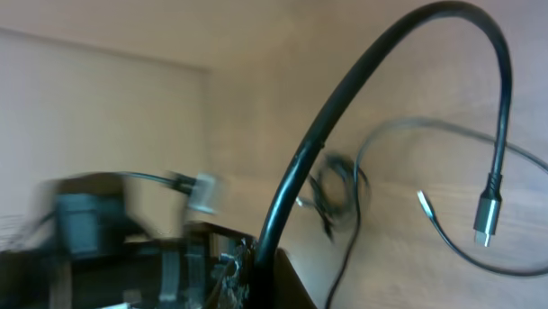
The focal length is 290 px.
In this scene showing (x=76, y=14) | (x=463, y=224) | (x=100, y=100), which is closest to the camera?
(x=463, y=224)

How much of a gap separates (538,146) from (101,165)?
929mm

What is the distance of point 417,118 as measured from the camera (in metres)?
0.409

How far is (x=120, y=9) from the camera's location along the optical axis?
69.5 centimetres

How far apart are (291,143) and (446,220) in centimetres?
33.5

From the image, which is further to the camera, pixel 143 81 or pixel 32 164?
pixel 143 81

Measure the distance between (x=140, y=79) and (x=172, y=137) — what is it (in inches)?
7.95

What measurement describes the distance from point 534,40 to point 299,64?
375mm

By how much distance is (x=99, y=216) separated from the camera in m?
0.238

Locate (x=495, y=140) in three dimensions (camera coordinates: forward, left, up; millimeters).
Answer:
(336, -253, 16)

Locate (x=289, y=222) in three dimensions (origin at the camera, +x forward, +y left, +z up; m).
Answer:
(0.653, -0.034, -0.151)

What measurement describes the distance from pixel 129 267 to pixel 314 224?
390 mm

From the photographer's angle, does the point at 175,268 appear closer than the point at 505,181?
Yes

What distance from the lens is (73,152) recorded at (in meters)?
0.781

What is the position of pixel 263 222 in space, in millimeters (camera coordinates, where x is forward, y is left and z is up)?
(739, 27, -173)

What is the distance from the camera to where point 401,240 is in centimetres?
43.5

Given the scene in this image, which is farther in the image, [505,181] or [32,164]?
[32,164]

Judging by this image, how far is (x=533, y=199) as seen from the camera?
0.311 metres

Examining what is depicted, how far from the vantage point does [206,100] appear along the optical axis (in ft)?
3.283

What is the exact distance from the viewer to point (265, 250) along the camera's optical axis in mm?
81

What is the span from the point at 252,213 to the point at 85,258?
21.78 inches

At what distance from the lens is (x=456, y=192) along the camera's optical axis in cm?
37.2

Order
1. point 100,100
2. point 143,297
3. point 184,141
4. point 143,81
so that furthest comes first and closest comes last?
point 184,141 > point 143,81 > point 100,100 > point 143,297
